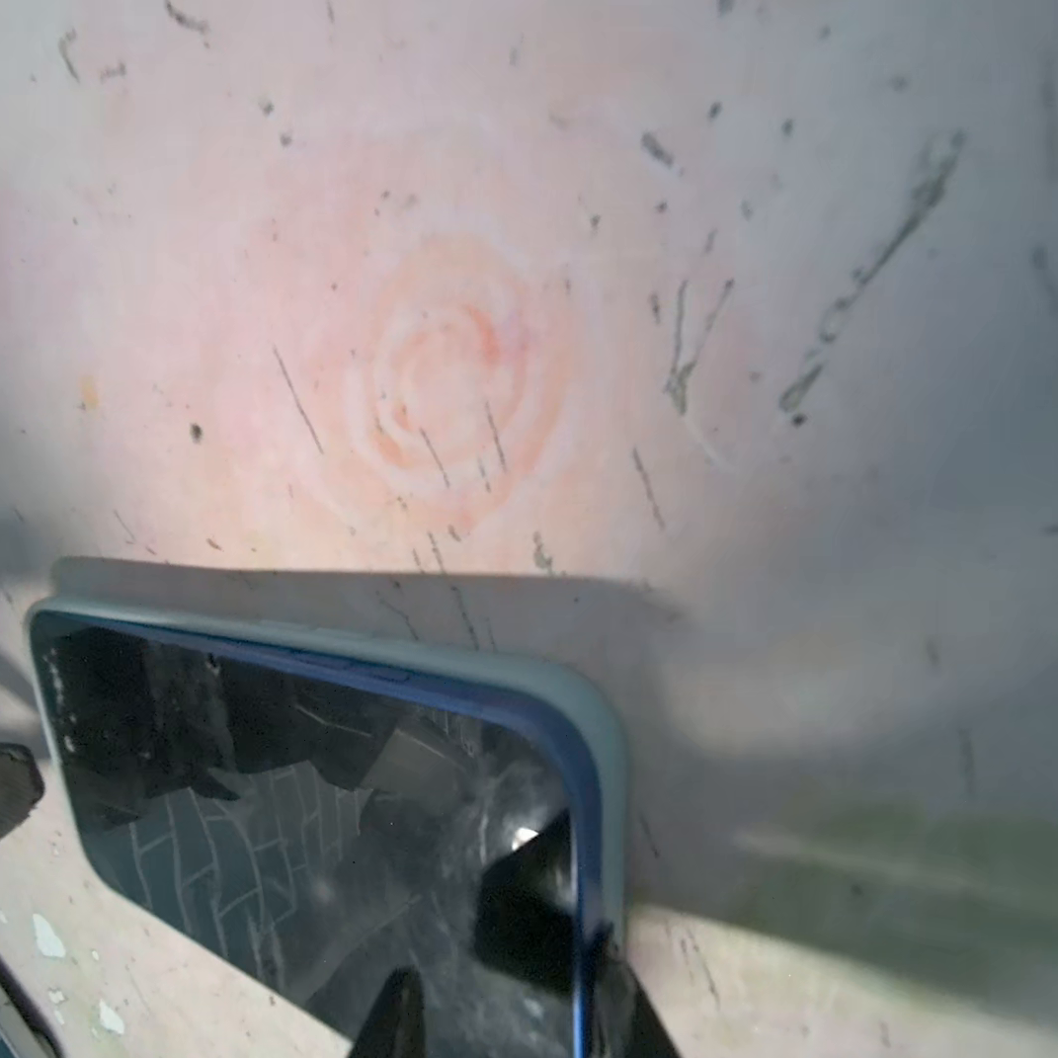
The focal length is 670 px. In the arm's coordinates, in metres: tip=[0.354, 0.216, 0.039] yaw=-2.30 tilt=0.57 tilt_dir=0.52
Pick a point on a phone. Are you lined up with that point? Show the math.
Phone: at (308, 783)
Going straight down, the gripper lands at: (515, 969)
Error right in the picture ≈ -0.041 m
Error up in the picture ≈ 0.017 m
Picture right, in the arm's axes = (cos(yaw), sin(yaw)) = (cos(-2.30), sin(-2.30)) = (-0.666, -0.746)
Picture up, in the arm's axes = (-sin(yaw), cos(yaw)) = (0.746, -0.666)
Move = error right × picture right + error up × picture up = -0.041 × (-0.666, -0.746) + 0.017 × (0.746, -0.666) = (0.040, 0.019) m
Target = tip + move = (0.354, 0.216) + (0.040, 0.019) = (0.394, 0.235) m
Distance to move = √(0.040² + 0.019²) = 0.044 m
Lined up (within 0.02 m)? 0.044 ≥ 0.02, so no
